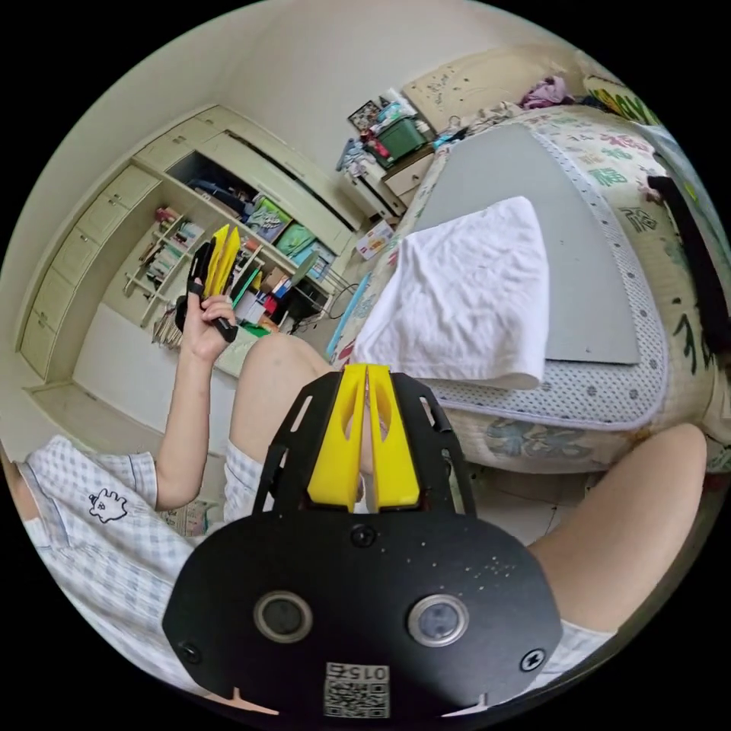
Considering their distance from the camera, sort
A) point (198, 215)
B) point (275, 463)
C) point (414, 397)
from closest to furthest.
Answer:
point (275, 463), point (414, 397), point (198, 215)

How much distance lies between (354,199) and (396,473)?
297.5 centimetres

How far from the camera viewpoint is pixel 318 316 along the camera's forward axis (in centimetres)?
206.9

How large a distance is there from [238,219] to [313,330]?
1.357 m

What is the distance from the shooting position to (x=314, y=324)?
2.137m

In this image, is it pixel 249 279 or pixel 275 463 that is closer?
pixel 275 463

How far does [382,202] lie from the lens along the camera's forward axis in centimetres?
169.5

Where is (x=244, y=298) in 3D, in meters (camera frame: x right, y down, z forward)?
(-1.183, -0.702, 1.876)

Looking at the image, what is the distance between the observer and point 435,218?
0.480 metres

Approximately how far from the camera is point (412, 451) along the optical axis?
7.1 centimetres

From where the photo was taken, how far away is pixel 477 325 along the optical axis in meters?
0.255

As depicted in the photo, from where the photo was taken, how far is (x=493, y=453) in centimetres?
25.6

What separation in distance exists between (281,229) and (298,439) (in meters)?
2.392

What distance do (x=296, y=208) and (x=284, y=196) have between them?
0.187 metres

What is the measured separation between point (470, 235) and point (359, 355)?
306 mm

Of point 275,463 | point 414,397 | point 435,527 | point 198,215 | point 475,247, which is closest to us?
point 435,527

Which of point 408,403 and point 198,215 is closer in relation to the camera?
point 408,403

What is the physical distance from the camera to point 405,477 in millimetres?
63

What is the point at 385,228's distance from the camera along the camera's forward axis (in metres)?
1.703

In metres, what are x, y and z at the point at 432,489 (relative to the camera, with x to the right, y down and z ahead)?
(0.022, 0.038, 0.059)

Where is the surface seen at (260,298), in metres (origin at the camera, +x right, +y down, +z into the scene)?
(-1.068, -0.725, 2.010)

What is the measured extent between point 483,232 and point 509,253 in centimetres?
8.5
